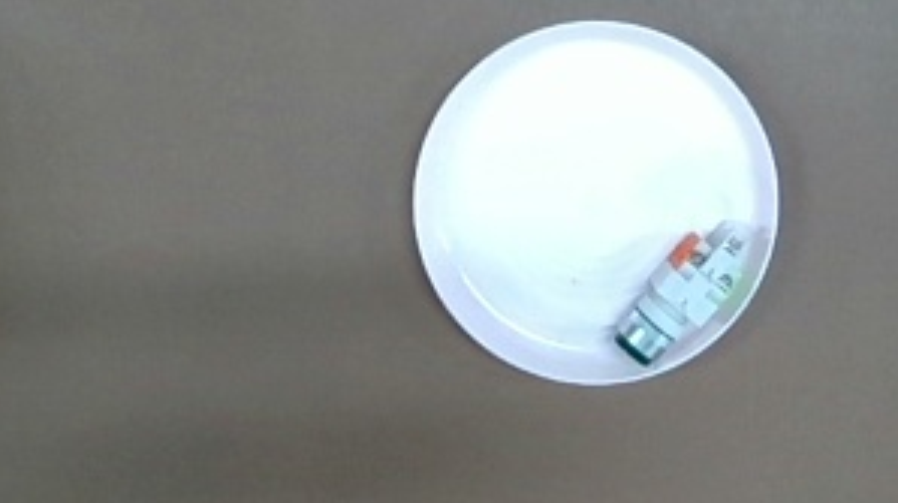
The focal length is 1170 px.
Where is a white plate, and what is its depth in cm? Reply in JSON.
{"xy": [598, 140], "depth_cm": 60.1}
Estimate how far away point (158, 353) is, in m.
0.616
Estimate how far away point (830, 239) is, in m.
0.610
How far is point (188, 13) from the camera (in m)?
0.594
